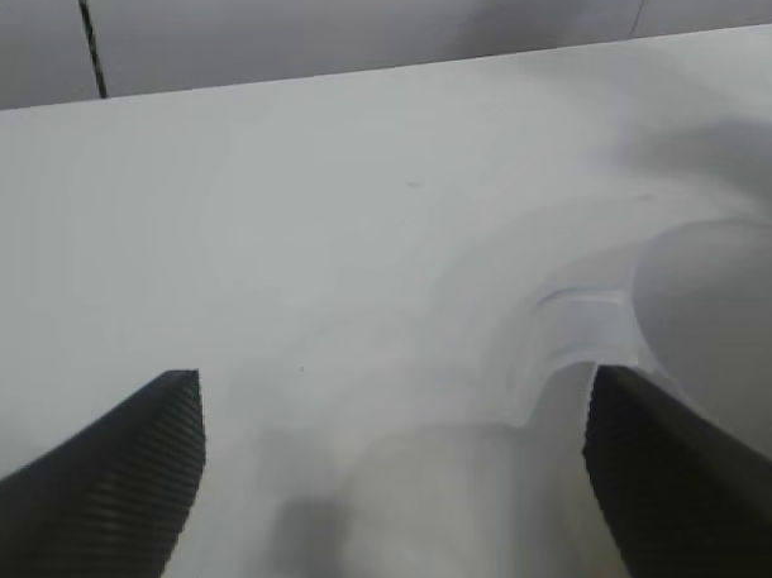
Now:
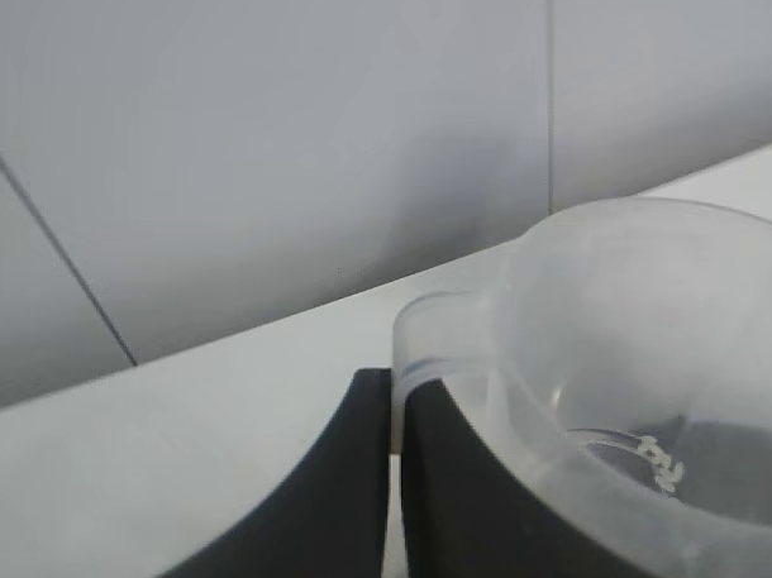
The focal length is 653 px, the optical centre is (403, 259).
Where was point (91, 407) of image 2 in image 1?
[80, 141]
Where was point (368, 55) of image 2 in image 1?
out of view
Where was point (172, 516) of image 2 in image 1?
[244, 257]
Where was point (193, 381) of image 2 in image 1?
[231, 127]
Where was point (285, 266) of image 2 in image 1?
[327, 38]
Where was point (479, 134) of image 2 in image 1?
out of view
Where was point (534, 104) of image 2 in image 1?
out of view
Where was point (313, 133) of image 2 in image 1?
out of view
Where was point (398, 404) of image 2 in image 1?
on the gripper
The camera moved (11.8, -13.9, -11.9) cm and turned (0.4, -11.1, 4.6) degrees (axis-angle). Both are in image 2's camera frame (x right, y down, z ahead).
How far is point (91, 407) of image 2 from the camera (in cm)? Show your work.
Same point in image 1: (80, 141)
Lens distortion: small
Without the rotation = (80, 141) rotated by (-0.4, 11.1, -4.6) degrees = (218, 174)
Disparity in y = 174 - 407 = -233 px
Pixels from centre = 174 - 259 = -85 px
Depth = (focal length * move down - pixels from centre * move ahead) / disparity = (653 * (-13.9) - (-85) * (-11.9)) / (-233) = (-9076.7 - 1011.5) / (-233) = -10088.2 / (-233) = 43.3 cm
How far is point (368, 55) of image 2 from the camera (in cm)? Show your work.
Same point in image 1: out of view, so can't triangulate
Estimated depth: about 44.2 cm
